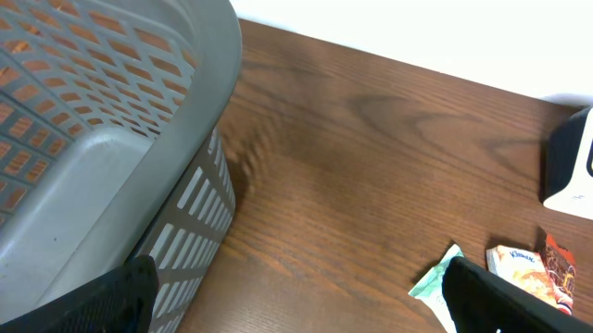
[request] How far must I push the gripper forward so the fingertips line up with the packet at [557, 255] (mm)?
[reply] 197 millimetres
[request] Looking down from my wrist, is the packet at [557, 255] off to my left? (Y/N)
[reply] N
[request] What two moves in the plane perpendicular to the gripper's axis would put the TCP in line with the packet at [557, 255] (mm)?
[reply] 303 millimetres right; 174 millimetres down
